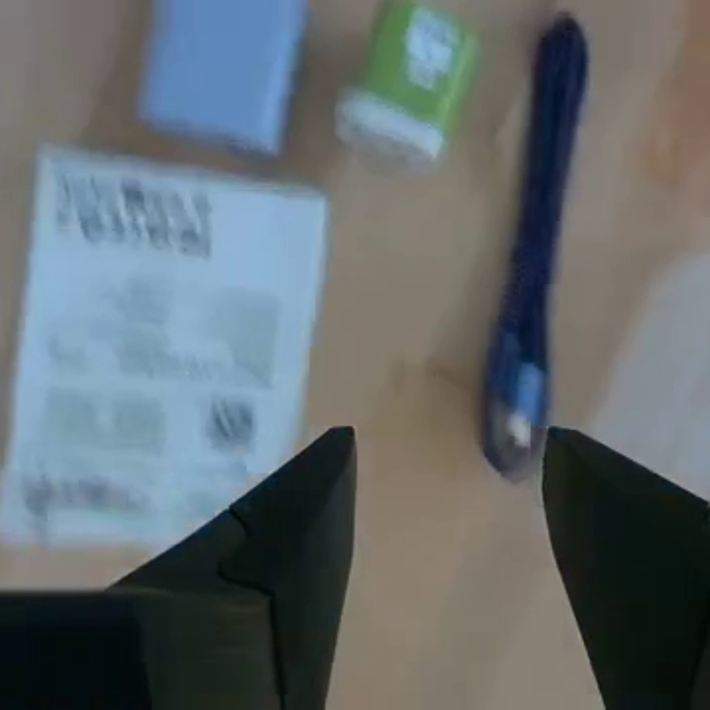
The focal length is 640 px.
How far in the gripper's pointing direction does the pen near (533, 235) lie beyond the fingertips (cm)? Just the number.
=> 11.9
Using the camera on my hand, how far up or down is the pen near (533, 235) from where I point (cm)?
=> 1.8 up
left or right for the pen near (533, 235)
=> right
